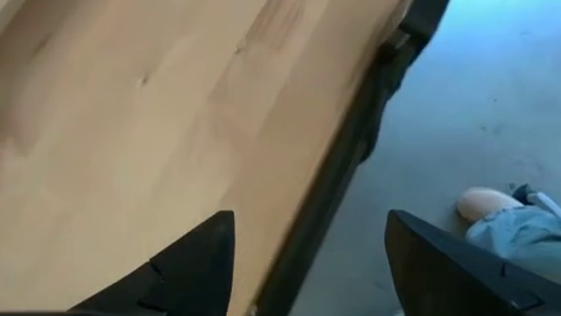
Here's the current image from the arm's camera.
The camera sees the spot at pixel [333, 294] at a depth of 105.1cm.
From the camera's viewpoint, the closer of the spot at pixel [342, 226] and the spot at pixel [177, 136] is the spot at pixel [177, 136].
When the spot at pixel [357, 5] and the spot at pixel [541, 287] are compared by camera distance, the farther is the spot at pixel [357, 5].
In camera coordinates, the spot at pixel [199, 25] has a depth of 32.6cm.
